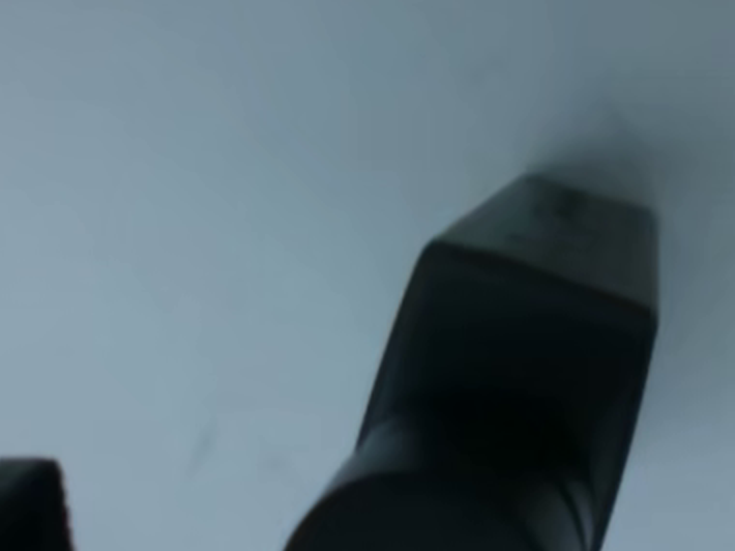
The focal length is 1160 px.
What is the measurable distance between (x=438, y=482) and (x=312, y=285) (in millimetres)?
136

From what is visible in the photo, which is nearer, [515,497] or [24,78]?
[515,497]

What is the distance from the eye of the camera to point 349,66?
25.9 centimetres

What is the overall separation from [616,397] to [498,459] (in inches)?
1.11

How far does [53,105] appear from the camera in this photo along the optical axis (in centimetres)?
27.6

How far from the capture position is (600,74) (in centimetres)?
24.9

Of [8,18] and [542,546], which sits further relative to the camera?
[8,18]

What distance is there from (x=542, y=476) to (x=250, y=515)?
0.146 metres

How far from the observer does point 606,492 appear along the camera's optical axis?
0.538 ft

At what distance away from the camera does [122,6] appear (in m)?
0.269

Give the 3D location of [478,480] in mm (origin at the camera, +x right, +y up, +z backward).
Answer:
(13, -24, -137)

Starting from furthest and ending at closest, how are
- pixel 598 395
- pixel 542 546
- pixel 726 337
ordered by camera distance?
1. pixel 726 337
2. pixel 598 395
3. pixel 542 546

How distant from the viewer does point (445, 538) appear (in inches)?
5.31

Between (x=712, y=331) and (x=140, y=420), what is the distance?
0.134 meters

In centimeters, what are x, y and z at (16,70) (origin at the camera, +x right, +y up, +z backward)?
(-8.1, 4.8, -27.6)

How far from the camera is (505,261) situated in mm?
167

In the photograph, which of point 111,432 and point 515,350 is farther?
point 111,432

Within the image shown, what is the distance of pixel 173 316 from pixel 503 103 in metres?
0.092

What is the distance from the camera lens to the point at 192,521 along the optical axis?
0.932 feet

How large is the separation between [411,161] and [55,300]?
0.091 meters

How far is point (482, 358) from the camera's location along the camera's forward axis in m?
0.166

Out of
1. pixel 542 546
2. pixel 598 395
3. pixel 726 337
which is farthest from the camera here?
pixel 726 337

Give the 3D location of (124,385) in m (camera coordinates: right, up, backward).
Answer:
(-0.057, -0.026, -0.282)
